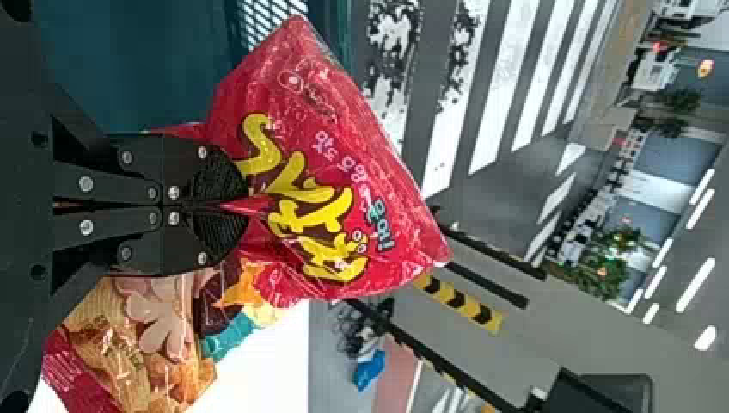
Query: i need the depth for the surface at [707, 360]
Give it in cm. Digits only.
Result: 222.0
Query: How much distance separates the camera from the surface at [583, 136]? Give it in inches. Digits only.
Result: 223.4
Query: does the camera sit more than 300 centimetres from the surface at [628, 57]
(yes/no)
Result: Yes.
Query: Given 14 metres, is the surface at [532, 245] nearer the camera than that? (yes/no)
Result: Yes.
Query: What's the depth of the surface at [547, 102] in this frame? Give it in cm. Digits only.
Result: 408.9
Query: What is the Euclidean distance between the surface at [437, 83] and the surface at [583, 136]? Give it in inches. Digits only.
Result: 179.6
